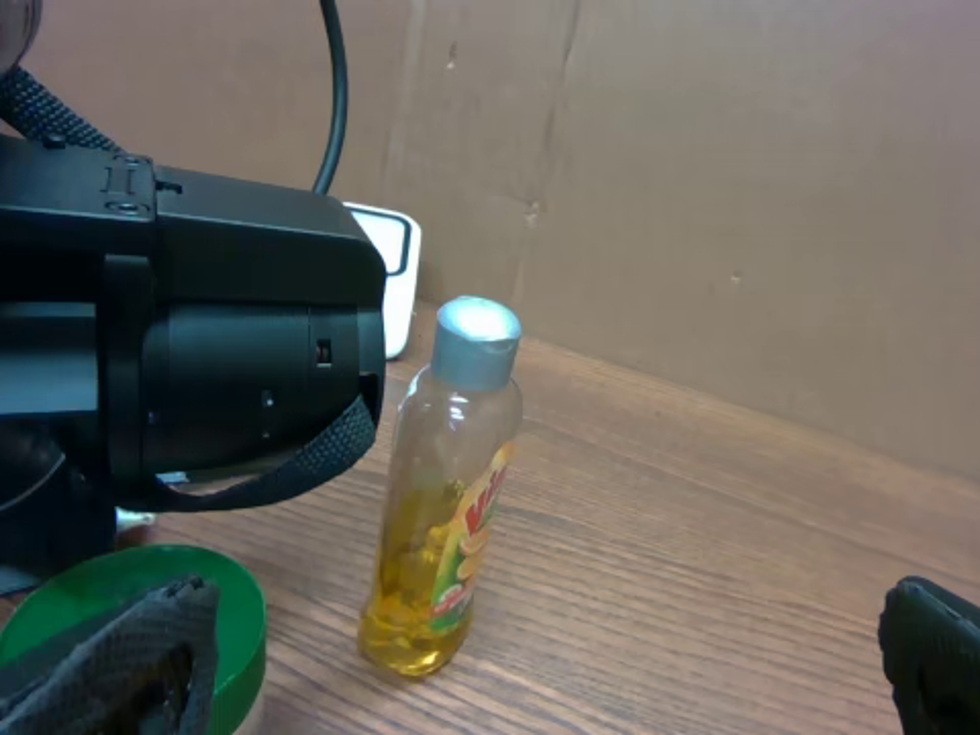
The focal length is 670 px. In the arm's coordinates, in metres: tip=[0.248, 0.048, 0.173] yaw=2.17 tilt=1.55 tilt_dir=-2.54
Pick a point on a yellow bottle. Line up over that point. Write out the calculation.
Yellow bottle: pixel (460, 409)
Going straight down, the gripper lands: below the image
Error right in the image ≈ -0.028 m
Error up in the image ≈ 0.139 m
Image right, in the arm's axes = (cos(yaw), sin(yaw)) = (cos(2.17), sin(2.17)) = (-0.564, 0.826)
Image up, in the arm's axes = (-sin(yaw), cos(yaw)) = (-0.826, -0.564)
Move = error right · image right + error up · image up = -0.028 · (-0.564, 0.826) + 0.139 · (-0.826, -0.564) = (-0.099, -0.102) m
New position = tip + move = (0.248, 0.048) + (-0.099, -0.102) = (0.149, -0.054) m
Distance to move = √((-0.099)² + (-0.102)²) = 0.142 m
Lined up to begin with (within 0.02 m)? 0.142 ≥ 0.02, so no
